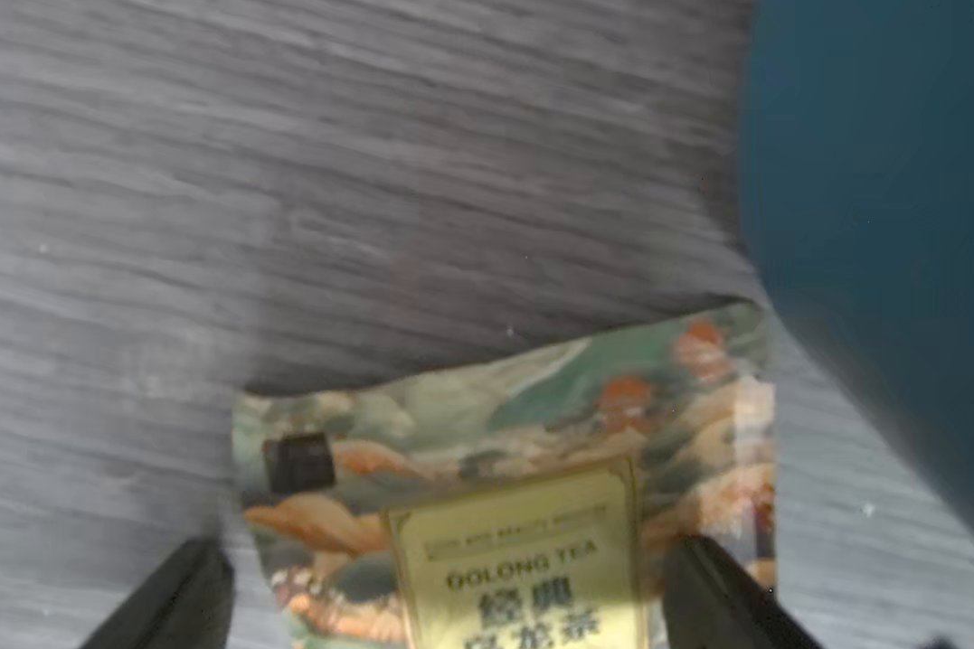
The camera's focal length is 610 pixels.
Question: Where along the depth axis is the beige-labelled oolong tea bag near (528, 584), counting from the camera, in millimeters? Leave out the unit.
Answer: 86

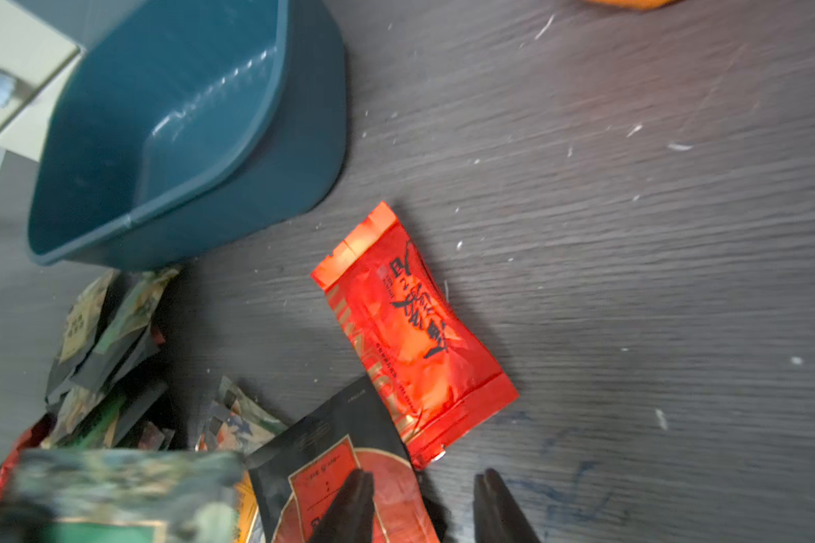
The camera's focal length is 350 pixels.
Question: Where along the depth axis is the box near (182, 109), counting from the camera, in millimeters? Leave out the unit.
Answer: 298

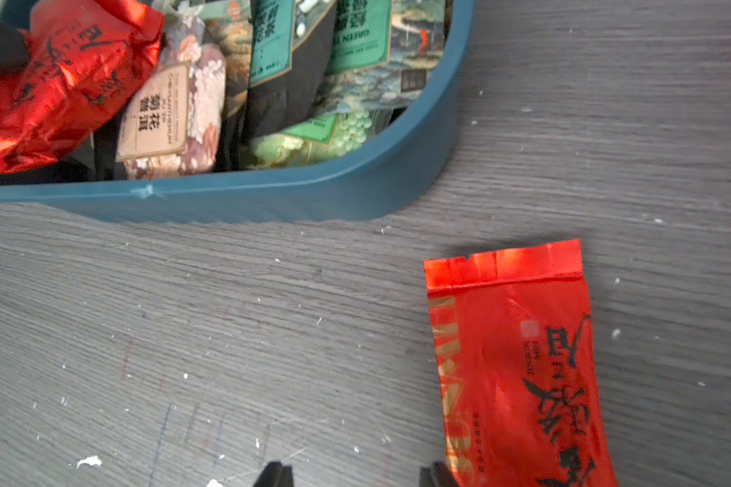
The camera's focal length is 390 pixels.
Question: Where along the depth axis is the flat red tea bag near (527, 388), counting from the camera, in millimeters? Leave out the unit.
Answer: 130

